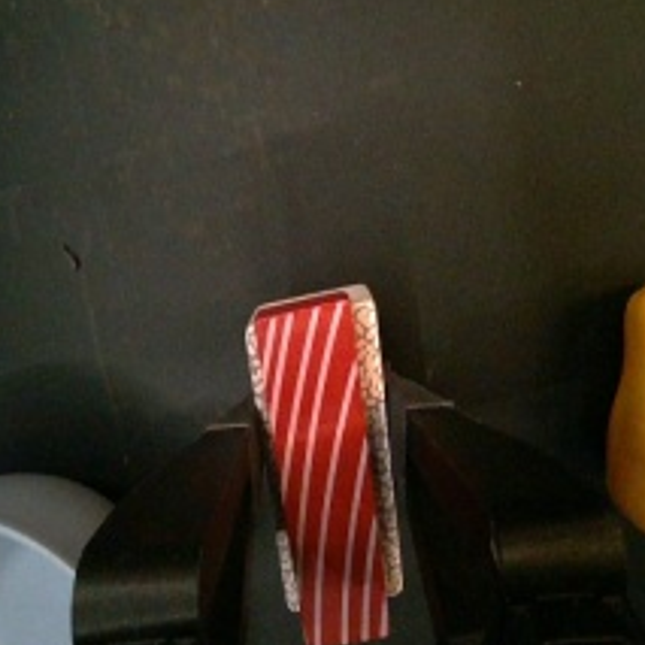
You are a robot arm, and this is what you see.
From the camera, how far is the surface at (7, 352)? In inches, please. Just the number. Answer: 7.5
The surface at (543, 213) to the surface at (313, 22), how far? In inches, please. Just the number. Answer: 3.7
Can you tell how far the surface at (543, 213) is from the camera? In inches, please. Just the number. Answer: 6.5
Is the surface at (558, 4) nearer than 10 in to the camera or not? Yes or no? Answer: Yes
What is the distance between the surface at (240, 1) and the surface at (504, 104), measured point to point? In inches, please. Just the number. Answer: 3.7
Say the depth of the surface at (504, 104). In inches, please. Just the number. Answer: 6.3
